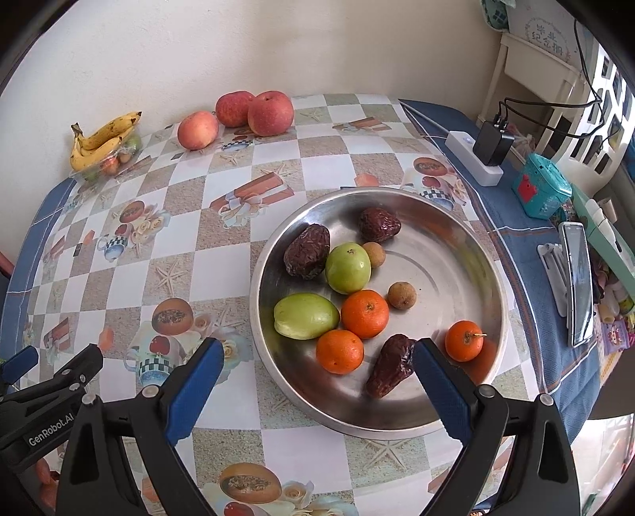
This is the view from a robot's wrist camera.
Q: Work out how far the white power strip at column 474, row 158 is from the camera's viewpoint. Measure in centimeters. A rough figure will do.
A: 28
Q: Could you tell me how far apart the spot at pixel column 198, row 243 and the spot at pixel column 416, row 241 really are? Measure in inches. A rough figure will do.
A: 9
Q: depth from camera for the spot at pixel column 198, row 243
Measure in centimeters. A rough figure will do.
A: 24
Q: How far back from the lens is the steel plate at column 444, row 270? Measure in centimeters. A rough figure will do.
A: 22
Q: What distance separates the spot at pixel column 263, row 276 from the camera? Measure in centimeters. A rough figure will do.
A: 19
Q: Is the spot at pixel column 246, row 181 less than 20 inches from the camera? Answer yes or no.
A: Yes
